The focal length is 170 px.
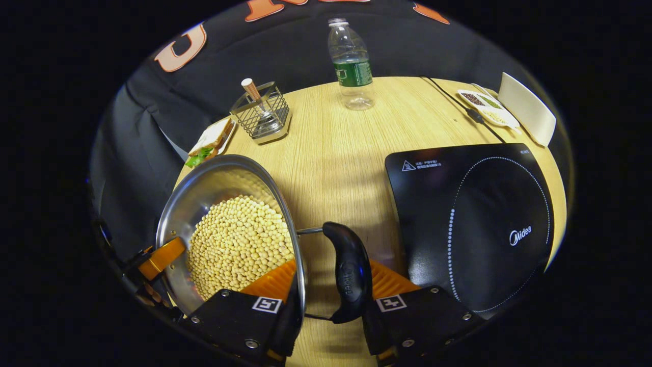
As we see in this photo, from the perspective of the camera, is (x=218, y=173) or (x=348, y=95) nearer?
(x=218, y=173)

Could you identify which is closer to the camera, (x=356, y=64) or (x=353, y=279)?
(x=353, y=279)

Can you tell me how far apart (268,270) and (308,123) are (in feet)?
0.953

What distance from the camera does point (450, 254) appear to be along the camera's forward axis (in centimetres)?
9.0

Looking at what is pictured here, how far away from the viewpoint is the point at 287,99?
1.307 feet

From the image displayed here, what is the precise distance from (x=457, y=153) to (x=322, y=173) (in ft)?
0.572

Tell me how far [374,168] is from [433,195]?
10.0 centimetres

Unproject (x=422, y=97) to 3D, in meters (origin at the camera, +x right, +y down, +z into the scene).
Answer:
(0.204, -0.220, 0.260)

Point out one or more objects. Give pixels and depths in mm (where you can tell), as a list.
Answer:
- cable [458,104]
- black induction cooktop [473,219]
- plastic bottle [351,67]: 197 mm
- white card [527,107]
- small dish [484,104]
- wooden table [335,148]: 245 mm

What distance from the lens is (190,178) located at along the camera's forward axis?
0.583 feet

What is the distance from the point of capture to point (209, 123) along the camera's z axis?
510mm

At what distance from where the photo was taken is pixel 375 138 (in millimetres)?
234

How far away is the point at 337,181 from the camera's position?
21.2 cm

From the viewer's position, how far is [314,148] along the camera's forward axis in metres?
0.258

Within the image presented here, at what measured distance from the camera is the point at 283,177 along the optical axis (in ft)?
0.790

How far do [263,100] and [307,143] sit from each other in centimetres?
11.7

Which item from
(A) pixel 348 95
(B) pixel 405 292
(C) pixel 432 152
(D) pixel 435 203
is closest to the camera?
(B) pixel 405 292

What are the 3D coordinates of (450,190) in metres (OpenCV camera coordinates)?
(0.107, 0.003, 0.115)
